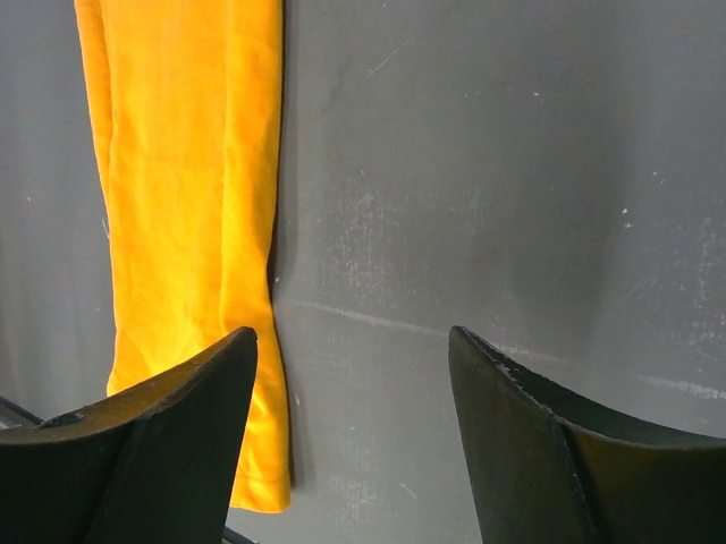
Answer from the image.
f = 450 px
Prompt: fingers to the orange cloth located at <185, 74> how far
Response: 185 mm

